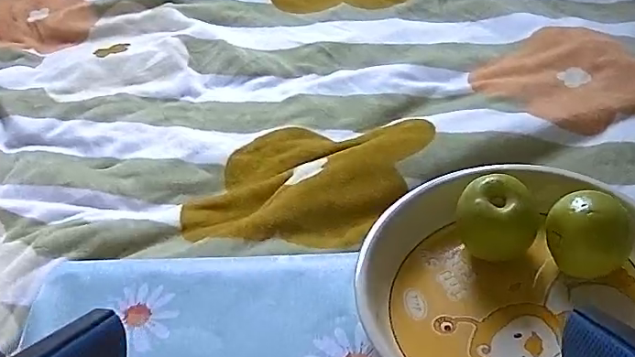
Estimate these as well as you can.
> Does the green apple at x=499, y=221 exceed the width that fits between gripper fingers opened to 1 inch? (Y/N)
Y
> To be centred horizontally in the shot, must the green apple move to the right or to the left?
left
